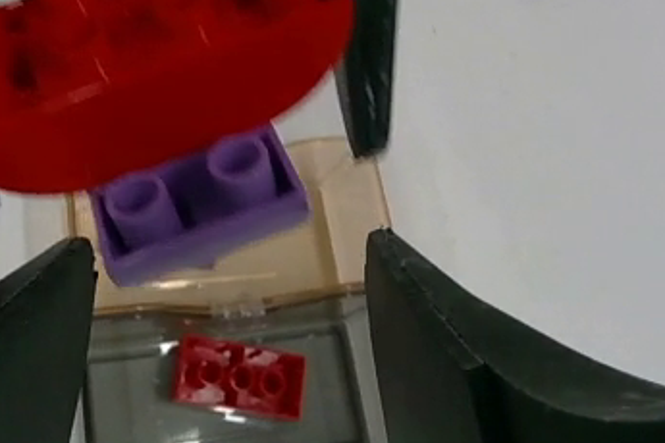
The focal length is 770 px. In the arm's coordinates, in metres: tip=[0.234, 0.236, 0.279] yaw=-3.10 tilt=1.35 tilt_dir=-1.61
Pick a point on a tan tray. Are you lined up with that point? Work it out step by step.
Tan tray: pixel (311, 262)
Spot straight below the gripper: (229, 252)
Offset right in the image ~ 0.125 m
Offset up in the image ~ 0.091 m
Image right, in the arm's axes = (cos(yaw), sin(yaw)) = (cos(-3.10), sin(-3.10)) = (-0.999, -0.042)
Image up, in the arm's axes = (-sin(yaw), cos(yaw)) = (0.042, -0.999)
Move = offset right * image right + offset up * image up = 0.125 * (-0.999, -0.042) + 0.091 * (0.042, -0.999) = (-0.121, -0.096) m
New position = tip + move = (0.234, 0.236) + (-0.121, -0.096) = (0.113, 0.140) m
Length of the move = sqrt((-0.121)**2 + (-0.096)**2) = 0.154 m
Lined up (within 0.02 m)? 0.154 >= 0.02, so no
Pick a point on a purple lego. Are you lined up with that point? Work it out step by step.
Purple lego: pixel (168, 216)
Spot straight below the gripper: (229, 252)
Offset right in the image ~ -0.019 m
Offset up in the image ~ -0.007 m, ignoring height (the point only appears above the landing spot because of the viewpoint)
Image right, in the arm's axes = (cos(yaw), sin(yaw)) = (cos(-3.10), sin(-3.10)) = (-0.999, -0.042)
Image up, in the arm's axes = (-sin(yaw), cos(yaw)) = (0.042, -0.999)
Move = offset right * image right + offset up * image up = -0.019 * (-0.999, -0.042) + (-0.007) * (0.042, -0.999) = (0.019, 0.008) m
New position = tip + move = (0.234, 0.236) + (0.019, 0.008) = (0.253, 0.244) m
Length of the move = sqrt(0.019**2 + 0.008**2) = 0.021 m
Lined up (within 0.02 m)? 0.021 >= 0.02, so no
